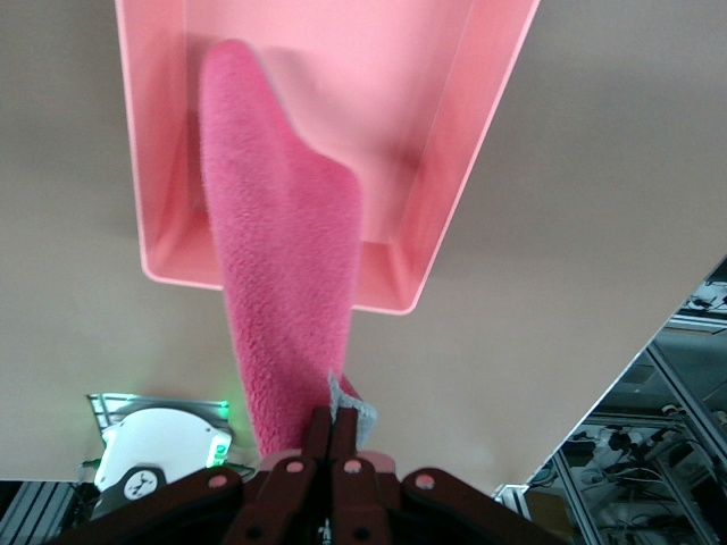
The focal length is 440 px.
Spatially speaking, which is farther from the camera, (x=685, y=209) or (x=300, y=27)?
(x=685, y=209)

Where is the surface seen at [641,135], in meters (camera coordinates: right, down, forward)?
(0.266, -0.134, 0.421)

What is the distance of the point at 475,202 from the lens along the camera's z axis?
45.8 centimetres

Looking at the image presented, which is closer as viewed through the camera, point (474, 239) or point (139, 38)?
point (139, 38)

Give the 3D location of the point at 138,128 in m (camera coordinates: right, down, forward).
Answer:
(-0.157, -0.100, 0.299)

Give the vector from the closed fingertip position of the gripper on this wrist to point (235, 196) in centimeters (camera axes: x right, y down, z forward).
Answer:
(-5.1, -9.6, 4.4)

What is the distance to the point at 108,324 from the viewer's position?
54.0 centimetres

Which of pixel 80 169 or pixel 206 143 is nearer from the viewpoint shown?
pixel 206 143

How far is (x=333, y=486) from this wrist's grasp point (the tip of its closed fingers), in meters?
0.054

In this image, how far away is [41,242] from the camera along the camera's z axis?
0.462m

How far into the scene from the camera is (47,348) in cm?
56.0

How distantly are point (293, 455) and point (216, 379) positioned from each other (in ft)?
1.760

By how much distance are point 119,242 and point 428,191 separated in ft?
1.084

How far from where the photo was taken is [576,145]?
424 mm

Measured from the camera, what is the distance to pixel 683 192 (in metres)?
0.464

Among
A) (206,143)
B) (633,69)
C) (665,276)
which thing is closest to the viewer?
(206,143)

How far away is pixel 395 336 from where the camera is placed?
579 millimetres

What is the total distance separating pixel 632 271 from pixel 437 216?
1.024 ft

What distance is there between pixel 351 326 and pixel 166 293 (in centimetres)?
22.6

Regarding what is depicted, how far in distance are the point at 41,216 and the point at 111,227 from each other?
0.067 meters

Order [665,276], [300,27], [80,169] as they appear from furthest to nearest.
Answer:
1. [665,276]
2. [80,169]
3. [300,27]

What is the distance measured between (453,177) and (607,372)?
1.568 ft

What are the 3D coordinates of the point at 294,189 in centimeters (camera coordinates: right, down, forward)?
(-3.5, -4.2, 21.7)

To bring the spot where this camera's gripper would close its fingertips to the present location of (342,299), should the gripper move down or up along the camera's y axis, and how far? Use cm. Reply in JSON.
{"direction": "up", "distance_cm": 4.9}

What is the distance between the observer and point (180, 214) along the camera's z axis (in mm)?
419

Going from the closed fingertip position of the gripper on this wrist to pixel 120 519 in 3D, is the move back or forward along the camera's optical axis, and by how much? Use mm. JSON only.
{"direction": "back", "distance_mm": 67}

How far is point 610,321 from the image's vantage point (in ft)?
1.914
